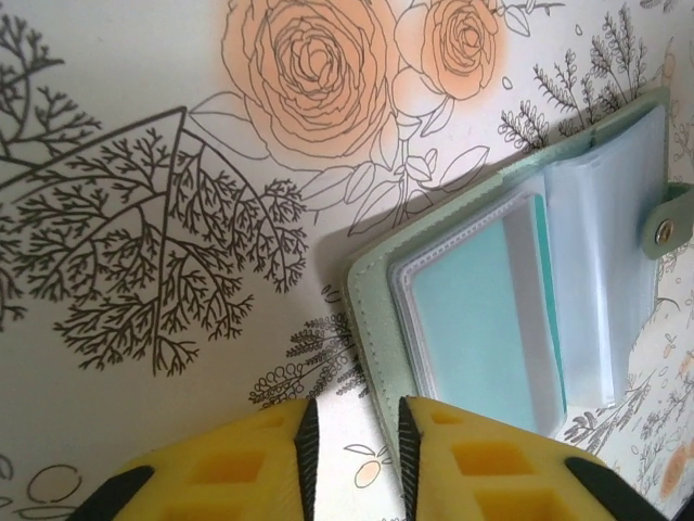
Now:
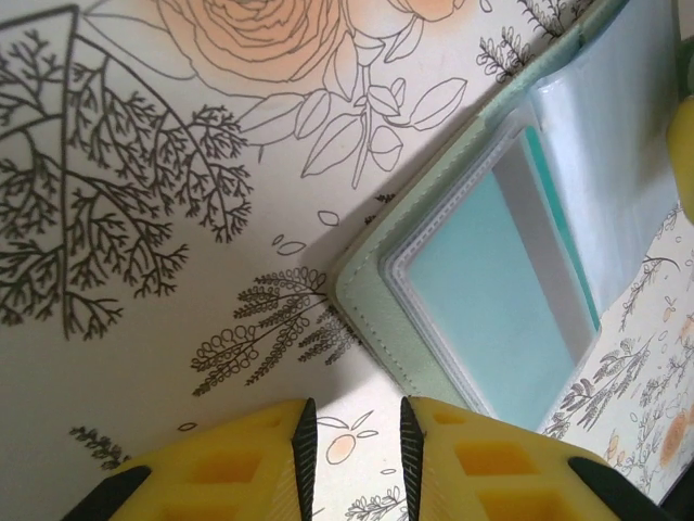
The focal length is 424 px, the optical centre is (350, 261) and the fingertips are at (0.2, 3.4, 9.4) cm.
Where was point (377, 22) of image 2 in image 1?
[416, 103]
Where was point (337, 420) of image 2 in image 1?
[366, 447]
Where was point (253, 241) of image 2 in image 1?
[305, 291]
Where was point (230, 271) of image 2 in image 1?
[285, 317]
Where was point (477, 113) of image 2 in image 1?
[497, 171]
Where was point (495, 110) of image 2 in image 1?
[512, 173]
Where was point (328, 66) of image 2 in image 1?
[374, 142]
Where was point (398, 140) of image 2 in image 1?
[429, 201]
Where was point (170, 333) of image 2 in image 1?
[234, 370]
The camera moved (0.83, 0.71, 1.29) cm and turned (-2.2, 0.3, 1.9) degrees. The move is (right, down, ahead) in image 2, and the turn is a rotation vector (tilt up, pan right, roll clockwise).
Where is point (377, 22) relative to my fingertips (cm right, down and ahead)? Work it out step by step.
Match in image 1: (416, 103)
Lens distortion: small
Without the rotation = (416, 103) rotated by (2.2, -0.3, -1.9) degrees = (409, 82)
Parallax in y = 82 − 22 = 60 px
Pixels from centre = 82 − 261 = -179 px
Depth = (focal length × move down − pixels from centre × move ahead) / parallax = (424 × 0.71 − (-179) × 1.29) / 60 = (301.04 − (-230.91)) / 60 = 531.95 / 60 = 8.9 cm
Right of the camera = (x − centre x) × depth / focal length = (377 − 350) × 8.9 / 424 = 0.6 cm
Down from the camera = (y − centre y) × depth / focal length = (22 − 261) × 8.9 / 424 = -5.0 cm
From the fingertips = (right, down, depth) − fingertips = (0.6, -5.0, 8.9) − (0.2, 3.4, 9.4) = (0.4, -8.4, -0.5) cm
Would the fingertips close on that exact spot? no
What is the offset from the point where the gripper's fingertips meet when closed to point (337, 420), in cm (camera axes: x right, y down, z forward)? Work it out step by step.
Match in image 1: (366, 447)
Lens distortion: small
Without the rotation = (366, 447) rotated by (2.2, -0.3, -1.9) degrees = (369, 427)
Parallax in x = 369 − 337 = 32 px
Pixels from centre = 369 − 350 = 19 px
Depth = (focal length × move right − pixels from centre × move ahead) / parallax = (424 × 0.83 − 19 × 1.29) / 32 = (351.92 − 24.51) / 32 = 327.41 / 32 = 10.2 cm
Right of the camera = (x − centre x) × depth / focal length = (337 − 350) × 10.2 / 424 = -0.3 cm
Down from the camera = (y − centre y) × depth / focal length = (420 − 261) × 10.2 / 424 = 3.8 cm
From the fingertips = (right, down, depth) − fingertips = (-0.3, 3.8, 10.2) − (0.2, 3.4, 9.4) = (-0.5, 0.4, 0.8) cm
Would the fingertips close on that exact spot? maybe
